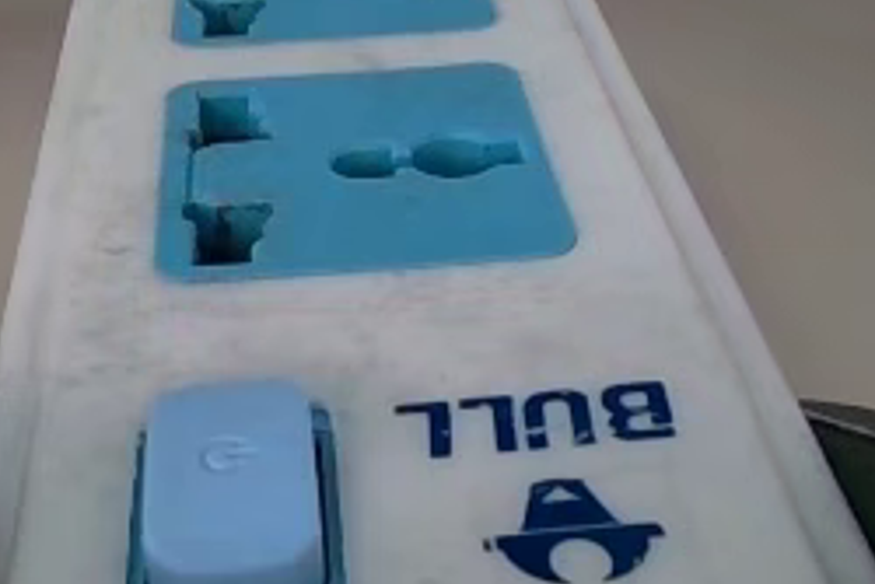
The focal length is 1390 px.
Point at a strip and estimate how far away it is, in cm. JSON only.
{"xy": [386, 386], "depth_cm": 9.4}
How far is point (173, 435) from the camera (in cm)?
8.6
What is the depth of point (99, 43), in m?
0.148
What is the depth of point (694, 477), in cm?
8.4
